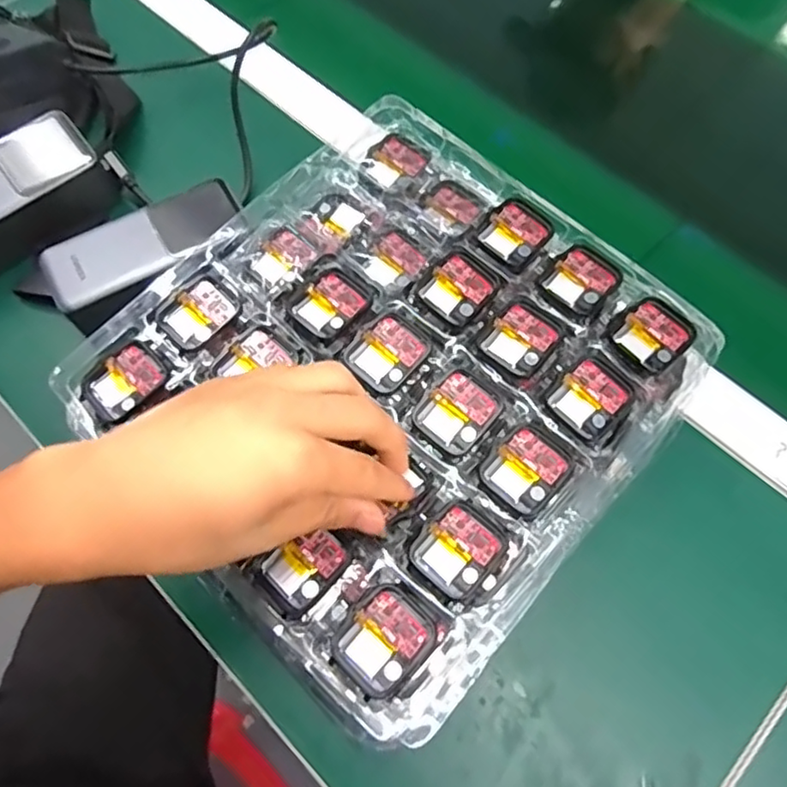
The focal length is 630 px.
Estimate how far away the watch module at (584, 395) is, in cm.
33.5
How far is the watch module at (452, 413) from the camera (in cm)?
33.3
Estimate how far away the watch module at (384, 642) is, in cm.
28.7
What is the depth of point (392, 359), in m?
0.347
